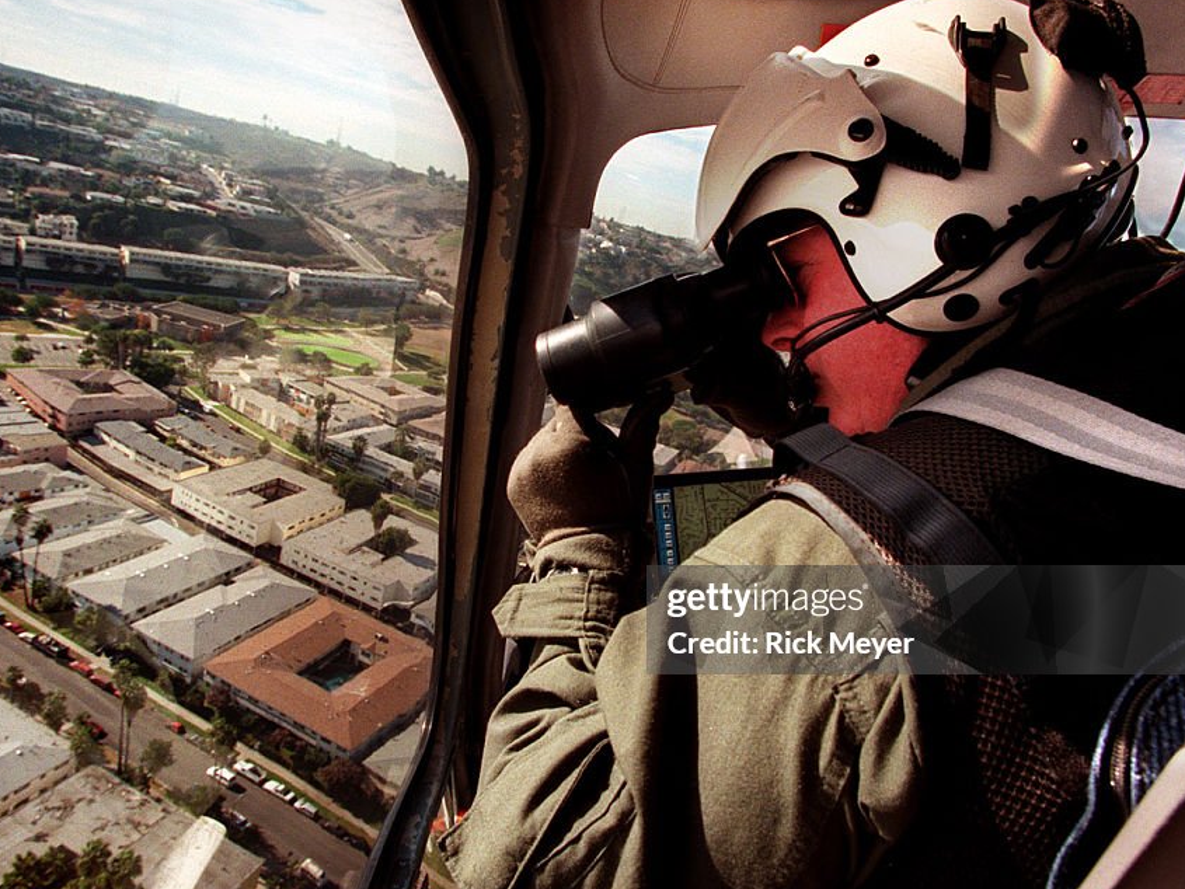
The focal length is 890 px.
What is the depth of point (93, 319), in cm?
73.9
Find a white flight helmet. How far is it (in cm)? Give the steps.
Pixel: (924, 156)
Edge pixels: (708, 146), (1131, 168)
Span in pixels = sqrt((1131 - 708)^2 + (168 - 146)^2) = 424 px
True span: about 27.5 cm
Distance from the camera = focal length * true span / span in pixels = 890 * 27.5 / 424 = 57.7 cm
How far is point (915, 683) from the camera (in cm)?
42.5
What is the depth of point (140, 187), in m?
0.749
